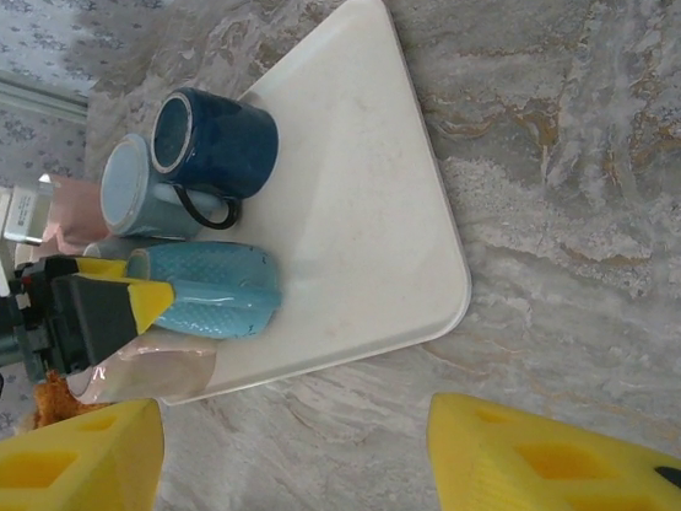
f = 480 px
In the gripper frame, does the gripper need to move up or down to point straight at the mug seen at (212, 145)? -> down
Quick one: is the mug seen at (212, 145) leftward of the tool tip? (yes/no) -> yes
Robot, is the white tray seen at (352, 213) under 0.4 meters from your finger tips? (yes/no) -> yes
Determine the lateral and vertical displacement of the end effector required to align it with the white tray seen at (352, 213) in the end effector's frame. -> right by 0.047 meters and down by 0.066 meters
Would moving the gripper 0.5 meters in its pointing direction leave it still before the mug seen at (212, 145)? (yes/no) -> no
